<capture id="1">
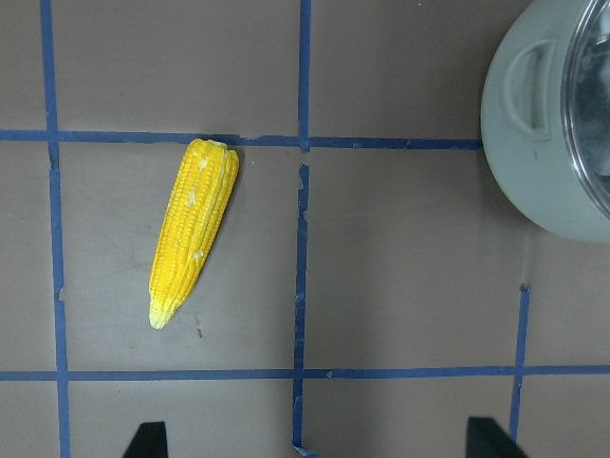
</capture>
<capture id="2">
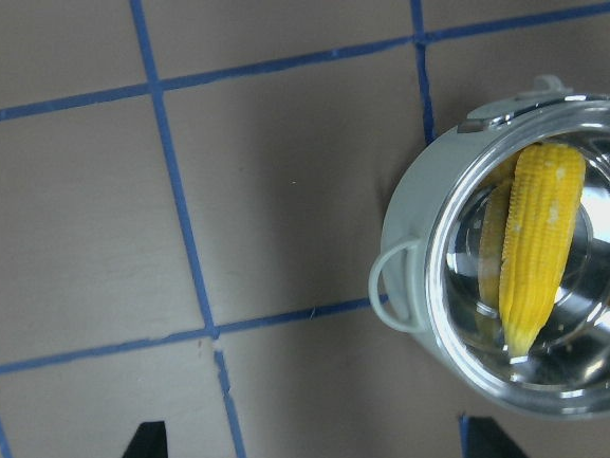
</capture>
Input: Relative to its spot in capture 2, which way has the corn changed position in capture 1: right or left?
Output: left
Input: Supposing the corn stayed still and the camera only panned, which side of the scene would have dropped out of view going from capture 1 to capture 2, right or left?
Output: right
